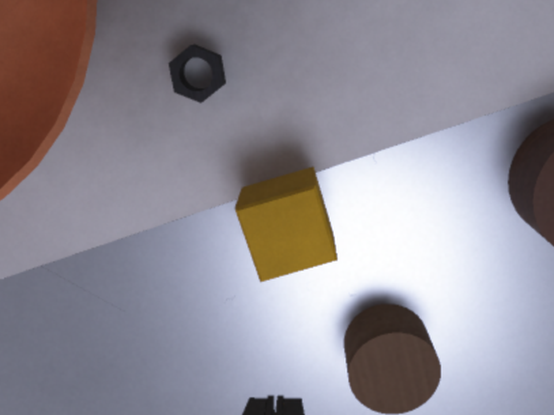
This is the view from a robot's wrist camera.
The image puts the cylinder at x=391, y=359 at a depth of 0.240 meters.
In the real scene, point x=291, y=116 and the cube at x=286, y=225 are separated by 0.048 meters, point to point.
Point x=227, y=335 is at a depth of 0.269 meters.
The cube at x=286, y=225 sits 0.218 meters from the camera.
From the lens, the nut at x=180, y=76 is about 0.226 meters away.
